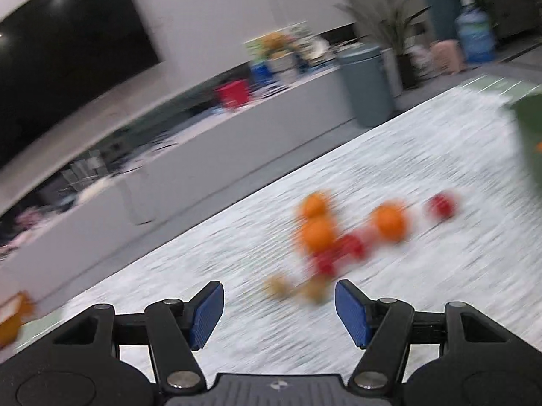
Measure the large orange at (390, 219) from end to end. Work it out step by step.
Actual size ≈ 4.2 cm
Opposite edges: (380, 205), (405, 238)
Size in pixels = sqrt((405 - 380)^2 + (238 - 205)^2) = 41 px
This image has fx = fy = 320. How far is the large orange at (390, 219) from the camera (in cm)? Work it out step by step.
Distance from the camera = focal length * actual size / size in pixels = 320 * 4.2 / 41 = 32.8 cm
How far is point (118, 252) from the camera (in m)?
1.474
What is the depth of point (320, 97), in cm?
160.3
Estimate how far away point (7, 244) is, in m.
1.379
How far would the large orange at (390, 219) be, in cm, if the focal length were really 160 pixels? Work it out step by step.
Distance from the camera = focal length * actual size / size in pixels = 160 * 4.2 / 41 = 16.4 cm
